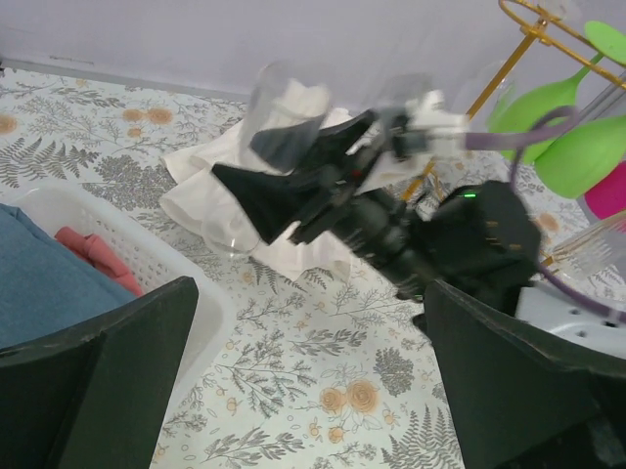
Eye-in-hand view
Which way is the blue cloth located at 51,290 from the fingertips, left or right, and how far in millimetres? Use signs: + is right. -> -230
how much to nudge the hand left or right for the red cloth located at 90,248
I need it in millimetres. Use signs: + is right. -> -231
Should you shift left or right to be lined up with the white basket located at 55,204? -> left
